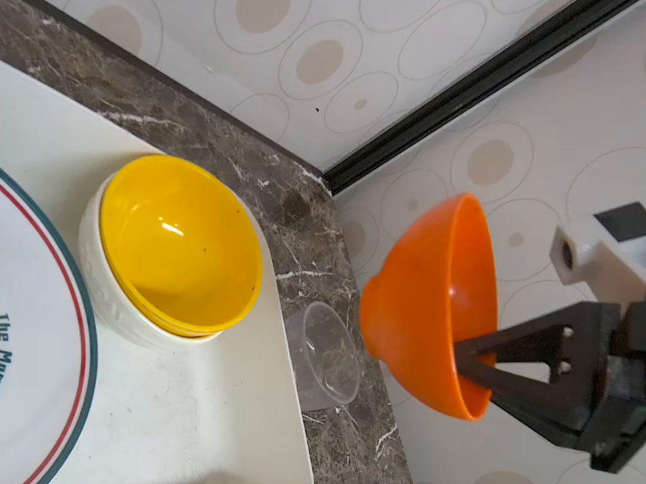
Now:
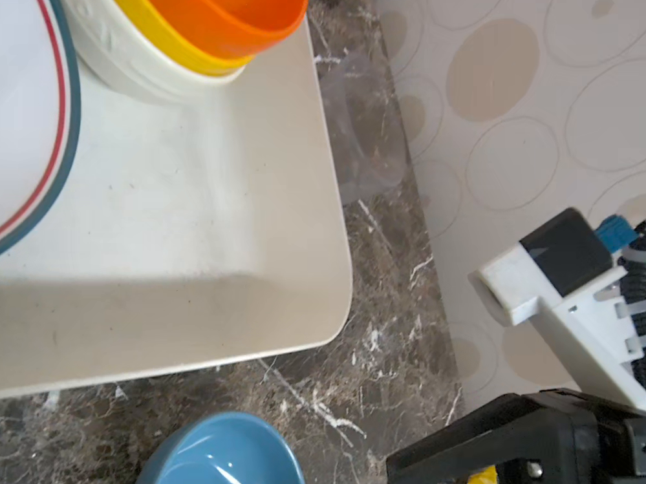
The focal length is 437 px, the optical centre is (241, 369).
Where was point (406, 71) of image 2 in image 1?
[365, 268]
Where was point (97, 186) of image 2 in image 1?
[101, 415]
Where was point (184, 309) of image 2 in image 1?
out of view
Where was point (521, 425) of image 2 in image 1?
moved
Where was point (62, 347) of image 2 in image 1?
out of view
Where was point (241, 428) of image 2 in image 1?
out of view
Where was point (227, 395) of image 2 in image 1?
out of view
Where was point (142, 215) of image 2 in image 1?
[136, 434]
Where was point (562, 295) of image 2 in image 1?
moved
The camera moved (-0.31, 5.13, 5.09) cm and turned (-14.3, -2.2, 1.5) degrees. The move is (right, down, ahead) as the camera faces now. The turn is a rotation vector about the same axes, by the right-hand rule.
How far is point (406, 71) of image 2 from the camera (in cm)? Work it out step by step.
Match in image 1: (365, 268)
Lens distortion: small, but non-square pixels can throw off triangulation
Estimated depth ≈ 61.8 cm
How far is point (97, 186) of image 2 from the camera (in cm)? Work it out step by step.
Match in image 1: (101, 415)
Lens distortion: small, but non-square pixels can throw off triangulation
Estimated depth ≈ 23.7 cm
